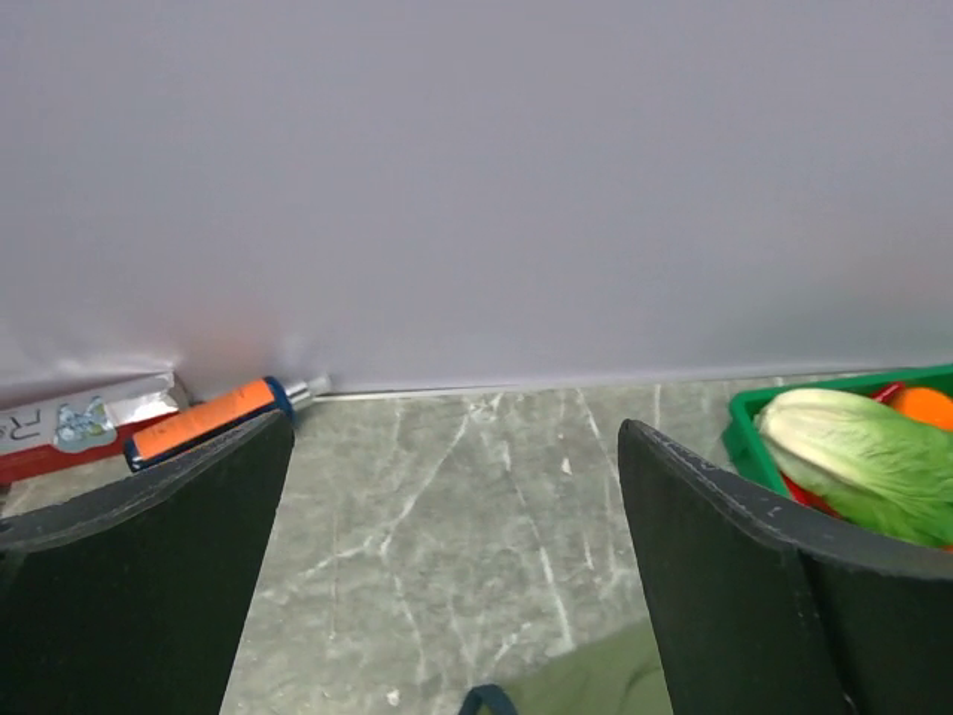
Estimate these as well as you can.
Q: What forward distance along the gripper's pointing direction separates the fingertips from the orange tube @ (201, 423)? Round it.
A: 19 cm
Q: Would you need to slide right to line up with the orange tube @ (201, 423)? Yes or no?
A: no
